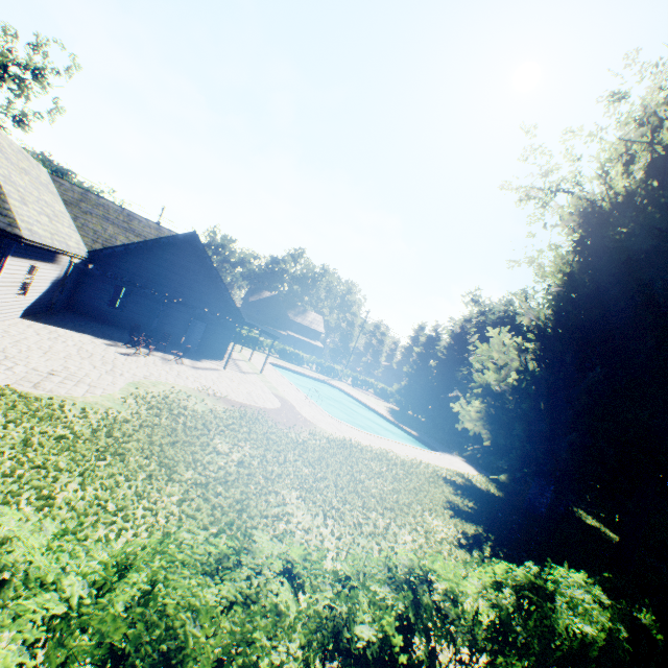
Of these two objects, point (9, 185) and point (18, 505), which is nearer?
point (18, 505)

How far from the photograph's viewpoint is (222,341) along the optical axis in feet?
81.0

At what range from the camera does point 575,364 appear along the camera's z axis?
1798cm

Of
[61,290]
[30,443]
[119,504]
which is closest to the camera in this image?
[119,504]

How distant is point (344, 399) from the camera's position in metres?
38.6

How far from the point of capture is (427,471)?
17031mm

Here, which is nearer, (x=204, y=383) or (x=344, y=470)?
(x=344, y=470)

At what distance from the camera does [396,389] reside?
4166 cm

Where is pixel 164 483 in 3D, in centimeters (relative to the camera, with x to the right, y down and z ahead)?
(-350, 309, 688)

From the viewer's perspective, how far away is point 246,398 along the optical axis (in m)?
16.9

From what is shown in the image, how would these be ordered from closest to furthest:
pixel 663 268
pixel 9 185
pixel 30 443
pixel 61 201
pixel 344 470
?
pixel 30 443, pixel 344 470, pixel 9 185, pixel 663 268, pixel 61 201

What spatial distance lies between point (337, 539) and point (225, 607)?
5.06 metres

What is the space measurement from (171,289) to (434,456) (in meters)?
20.8

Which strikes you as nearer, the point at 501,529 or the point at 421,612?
the point at 421,612

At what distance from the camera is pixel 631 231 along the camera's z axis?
1453 cm

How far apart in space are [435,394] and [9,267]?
3602 cm

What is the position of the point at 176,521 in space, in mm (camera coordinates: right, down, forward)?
(-2820, 3363, 5996)

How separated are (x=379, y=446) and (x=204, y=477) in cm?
1212

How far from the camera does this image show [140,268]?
2191cm

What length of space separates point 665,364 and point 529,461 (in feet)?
24.2

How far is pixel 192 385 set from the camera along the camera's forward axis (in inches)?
598

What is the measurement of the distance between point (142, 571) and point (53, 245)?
16.6 m

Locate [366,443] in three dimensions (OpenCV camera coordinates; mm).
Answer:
(1756, 5827, 17844)
